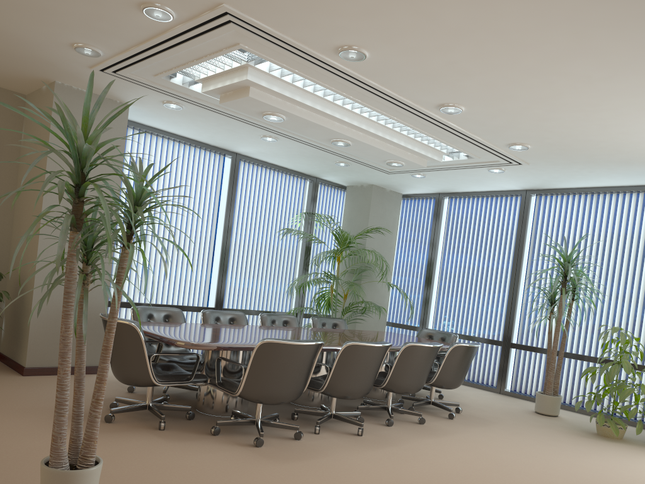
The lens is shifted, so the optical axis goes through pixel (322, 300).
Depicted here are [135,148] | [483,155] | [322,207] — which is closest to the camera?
[483,155]

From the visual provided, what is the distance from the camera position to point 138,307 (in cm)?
571

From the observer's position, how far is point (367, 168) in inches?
316

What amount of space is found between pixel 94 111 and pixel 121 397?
316 cm

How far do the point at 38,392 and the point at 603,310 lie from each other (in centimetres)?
685

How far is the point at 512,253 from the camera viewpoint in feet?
27.5

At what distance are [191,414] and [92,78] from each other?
3268mm

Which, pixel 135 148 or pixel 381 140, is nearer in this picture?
pixel 381 140

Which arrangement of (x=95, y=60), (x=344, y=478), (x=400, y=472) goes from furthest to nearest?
(x=95, y=60) > (x=400, y=472) > (x=344, y=478)

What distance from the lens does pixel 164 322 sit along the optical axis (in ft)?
18.1

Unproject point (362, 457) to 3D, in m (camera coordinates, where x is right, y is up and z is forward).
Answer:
(0.31, -1.23, 4.37)

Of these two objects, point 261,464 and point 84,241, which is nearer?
point 84,241

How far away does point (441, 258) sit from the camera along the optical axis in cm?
932

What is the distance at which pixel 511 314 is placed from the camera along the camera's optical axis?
8.22m

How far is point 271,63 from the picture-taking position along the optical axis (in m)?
4.70

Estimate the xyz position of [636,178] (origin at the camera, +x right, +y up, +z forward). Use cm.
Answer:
(382, 149, 677)

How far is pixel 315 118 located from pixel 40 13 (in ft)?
7.94

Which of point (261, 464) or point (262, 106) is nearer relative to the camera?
point (261, 464)

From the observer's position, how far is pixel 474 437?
5.43m

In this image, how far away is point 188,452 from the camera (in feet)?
13.1

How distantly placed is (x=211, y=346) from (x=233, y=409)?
3.30 ft

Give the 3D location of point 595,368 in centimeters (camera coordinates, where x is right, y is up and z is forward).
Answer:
(302, -74, 615)

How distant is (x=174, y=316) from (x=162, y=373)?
4.70 feet
